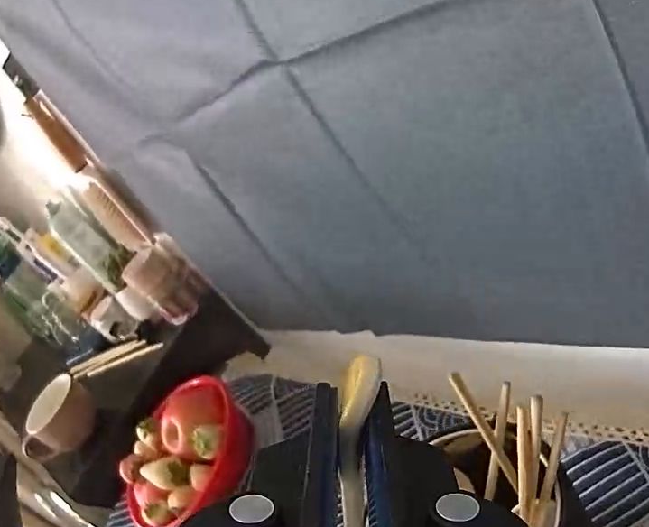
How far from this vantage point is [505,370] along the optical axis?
471 mm

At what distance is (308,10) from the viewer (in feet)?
1.033

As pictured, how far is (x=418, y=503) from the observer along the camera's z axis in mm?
85

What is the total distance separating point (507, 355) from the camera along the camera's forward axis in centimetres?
47.9

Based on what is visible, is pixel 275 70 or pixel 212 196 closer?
pixel 275 70

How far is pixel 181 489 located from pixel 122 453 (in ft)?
0.736

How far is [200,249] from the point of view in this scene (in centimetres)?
67.8

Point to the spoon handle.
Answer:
(361, 384)

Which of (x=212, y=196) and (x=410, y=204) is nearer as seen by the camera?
(x=410, y=204)

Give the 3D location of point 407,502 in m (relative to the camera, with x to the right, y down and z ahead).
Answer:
(0.014, 0.039, 0.085)

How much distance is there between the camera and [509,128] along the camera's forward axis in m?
0.304

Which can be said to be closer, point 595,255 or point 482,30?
point 482,30

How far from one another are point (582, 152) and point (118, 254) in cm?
66.5

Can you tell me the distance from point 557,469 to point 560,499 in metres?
0.014

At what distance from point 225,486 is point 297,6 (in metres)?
0.406

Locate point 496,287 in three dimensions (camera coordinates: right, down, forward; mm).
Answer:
(136, 19, 427)

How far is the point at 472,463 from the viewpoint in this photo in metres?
0.268

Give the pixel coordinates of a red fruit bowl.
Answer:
(226, 457)

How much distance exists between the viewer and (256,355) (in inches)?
29.92
